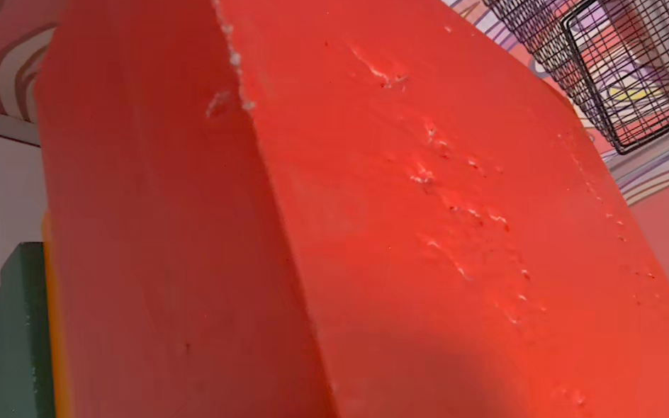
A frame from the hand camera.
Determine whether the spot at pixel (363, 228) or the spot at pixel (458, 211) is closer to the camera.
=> the spot at pixel (363, 228)
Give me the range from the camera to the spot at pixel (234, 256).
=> about 9.5 cm
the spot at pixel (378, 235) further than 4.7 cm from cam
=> yes
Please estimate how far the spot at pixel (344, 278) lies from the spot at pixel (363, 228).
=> about 1.5 cm
